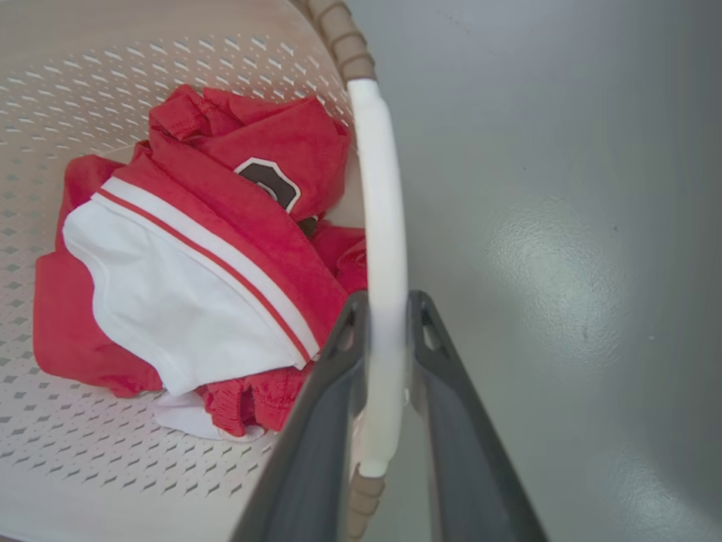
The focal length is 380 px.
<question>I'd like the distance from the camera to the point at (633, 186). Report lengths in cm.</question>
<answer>20.5 cm.</answer>
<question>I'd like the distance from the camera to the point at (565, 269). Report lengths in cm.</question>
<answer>21.8 cm.</answer>
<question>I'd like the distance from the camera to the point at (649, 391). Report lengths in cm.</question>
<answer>21.2 cm.</answer>
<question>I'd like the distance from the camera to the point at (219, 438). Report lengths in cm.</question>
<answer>19.9 cm.</answer>
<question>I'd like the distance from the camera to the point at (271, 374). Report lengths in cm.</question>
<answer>18.6 cm.</answer>
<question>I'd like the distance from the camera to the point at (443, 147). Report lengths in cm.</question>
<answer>23.0 cm.</answer>
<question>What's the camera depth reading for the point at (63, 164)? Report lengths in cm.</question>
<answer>23.6 cm.</answer>
